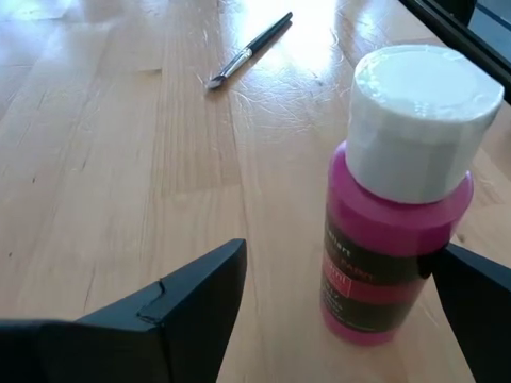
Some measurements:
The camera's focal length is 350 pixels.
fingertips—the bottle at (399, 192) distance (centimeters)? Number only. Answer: 4.6
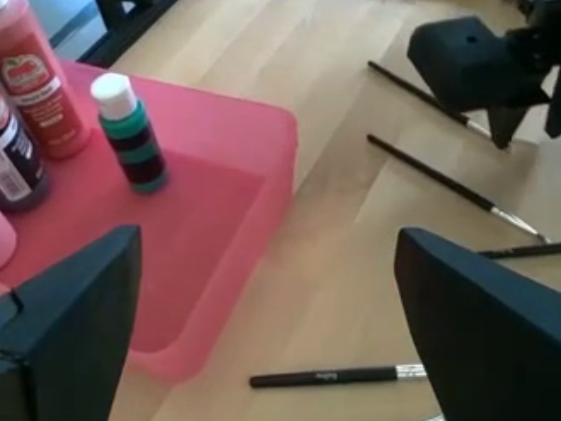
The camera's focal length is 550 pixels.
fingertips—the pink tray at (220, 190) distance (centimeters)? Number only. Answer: 31.6
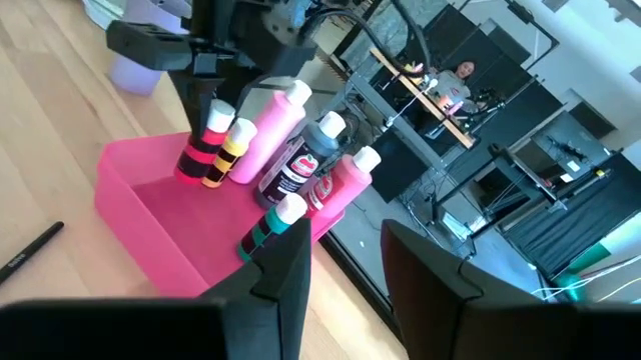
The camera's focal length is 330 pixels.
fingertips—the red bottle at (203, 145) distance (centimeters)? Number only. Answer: 26.3
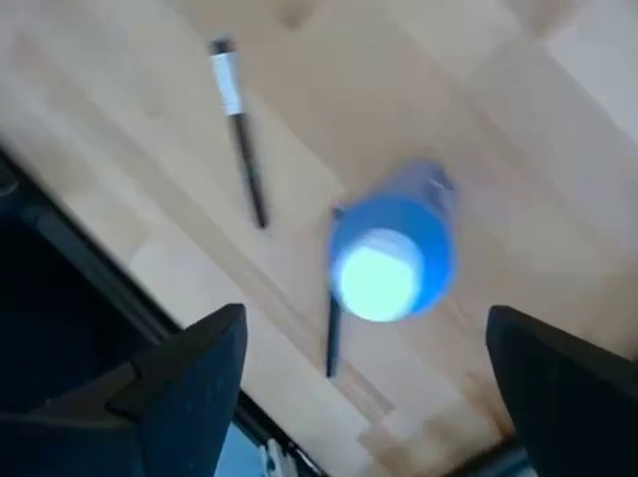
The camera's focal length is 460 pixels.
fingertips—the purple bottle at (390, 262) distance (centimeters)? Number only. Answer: 4.1
